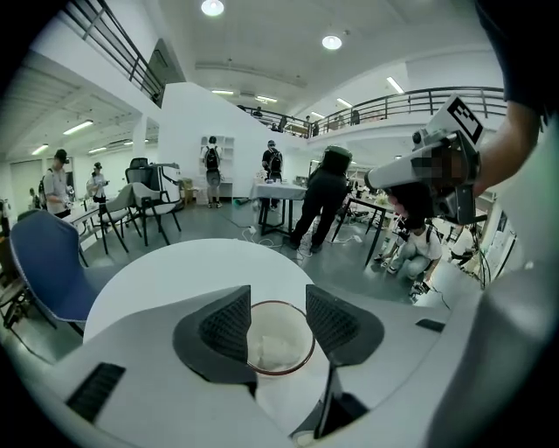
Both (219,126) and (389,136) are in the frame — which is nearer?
(389,136)

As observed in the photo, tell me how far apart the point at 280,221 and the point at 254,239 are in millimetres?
871

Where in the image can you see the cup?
(278,370)

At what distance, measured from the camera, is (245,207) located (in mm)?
3679

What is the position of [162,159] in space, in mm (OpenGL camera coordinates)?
(-3624, 1879, -3058)

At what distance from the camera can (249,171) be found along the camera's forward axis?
425.6 cm

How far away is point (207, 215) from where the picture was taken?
108.98 inches

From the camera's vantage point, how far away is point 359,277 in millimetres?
1416

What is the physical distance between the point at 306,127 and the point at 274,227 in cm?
657.4

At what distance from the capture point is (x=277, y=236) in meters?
2.227

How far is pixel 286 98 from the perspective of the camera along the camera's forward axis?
6.464 metres

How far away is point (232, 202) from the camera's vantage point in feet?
13.327

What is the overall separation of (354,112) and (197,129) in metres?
5.825

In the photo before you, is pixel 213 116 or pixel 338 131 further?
pixel 338 131

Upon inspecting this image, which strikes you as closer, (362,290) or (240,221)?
(362,290)

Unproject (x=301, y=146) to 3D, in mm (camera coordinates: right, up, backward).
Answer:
(1139, 3801, -6223)

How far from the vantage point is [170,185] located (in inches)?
100.00

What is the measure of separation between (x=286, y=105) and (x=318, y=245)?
386.43 inches
